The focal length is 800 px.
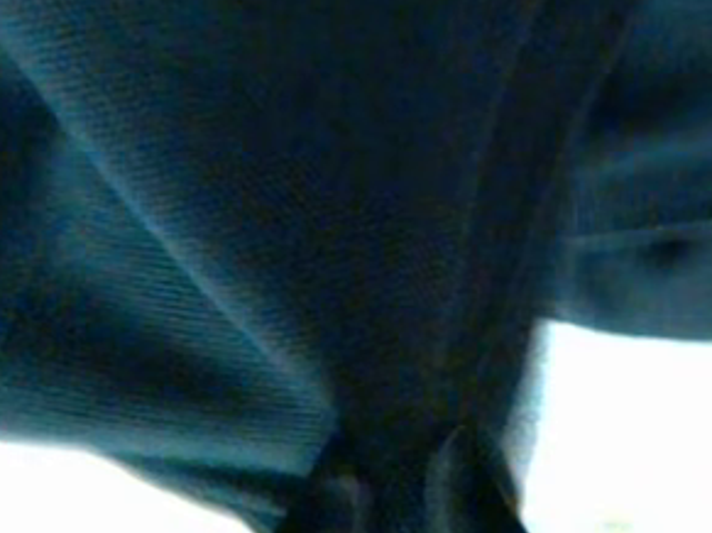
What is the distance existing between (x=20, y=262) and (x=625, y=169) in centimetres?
12.3

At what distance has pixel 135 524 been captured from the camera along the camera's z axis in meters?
0.28

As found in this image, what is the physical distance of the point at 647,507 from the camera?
0.23 meters

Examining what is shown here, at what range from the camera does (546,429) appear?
21.8cm

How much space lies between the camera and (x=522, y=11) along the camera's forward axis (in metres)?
0.13

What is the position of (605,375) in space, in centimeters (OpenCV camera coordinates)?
(6.4, 2.7, 20.2)

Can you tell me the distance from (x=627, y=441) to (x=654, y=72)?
11.0 cm

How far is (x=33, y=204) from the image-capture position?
0.16 m

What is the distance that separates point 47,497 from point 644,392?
0.20 m

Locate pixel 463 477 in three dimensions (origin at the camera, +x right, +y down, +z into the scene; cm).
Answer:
(1.1, 2.1, 8.3)

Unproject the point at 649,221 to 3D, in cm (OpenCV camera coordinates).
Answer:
(6.2, -1.0, 16.4)

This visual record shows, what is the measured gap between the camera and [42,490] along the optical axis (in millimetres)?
275

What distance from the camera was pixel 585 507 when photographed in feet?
0.77

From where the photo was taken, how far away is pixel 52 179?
0.16 metres

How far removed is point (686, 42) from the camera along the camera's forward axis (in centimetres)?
14.2

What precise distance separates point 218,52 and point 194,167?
1.8 centimetres
